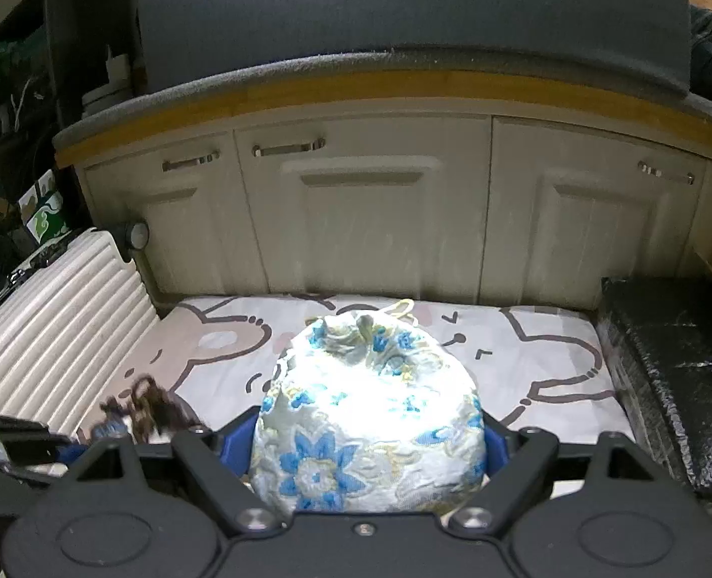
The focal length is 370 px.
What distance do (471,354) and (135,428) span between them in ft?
1.325

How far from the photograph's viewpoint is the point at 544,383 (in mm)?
410

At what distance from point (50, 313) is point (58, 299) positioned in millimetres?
24

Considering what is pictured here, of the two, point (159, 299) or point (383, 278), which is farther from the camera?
point (159, 299)

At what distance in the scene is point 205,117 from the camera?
43.8 cm

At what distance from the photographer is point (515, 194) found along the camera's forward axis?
0.449 meters

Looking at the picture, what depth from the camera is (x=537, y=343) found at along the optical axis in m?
0.469

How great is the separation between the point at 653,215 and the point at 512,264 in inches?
9.30

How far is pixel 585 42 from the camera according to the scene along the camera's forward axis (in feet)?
0.928

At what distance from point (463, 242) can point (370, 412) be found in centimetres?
44.2

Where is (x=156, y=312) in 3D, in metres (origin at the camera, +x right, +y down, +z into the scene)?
(-0.383, 0.039, 0.647)

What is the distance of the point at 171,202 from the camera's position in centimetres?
55.5

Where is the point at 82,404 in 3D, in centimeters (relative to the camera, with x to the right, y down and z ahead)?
(-41.6, 16.4, 43.5)

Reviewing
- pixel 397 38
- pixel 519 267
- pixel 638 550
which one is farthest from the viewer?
pixel 519 267

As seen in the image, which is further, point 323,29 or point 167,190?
point 167,190

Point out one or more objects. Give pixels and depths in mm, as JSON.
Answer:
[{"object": "dark grey worktop", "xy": [410, 60], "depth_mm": 350}, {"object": "white ribbed suitcase", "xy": [54, 333], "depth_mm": 394}, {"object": "black shiny wrapped box", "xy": [686, 383], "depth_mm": 281}, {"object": "flowered pouch", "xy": [367, 423], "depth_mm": 98}]

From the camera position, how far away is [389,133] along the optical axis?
440mm

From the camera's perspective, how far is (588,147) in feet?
1.259
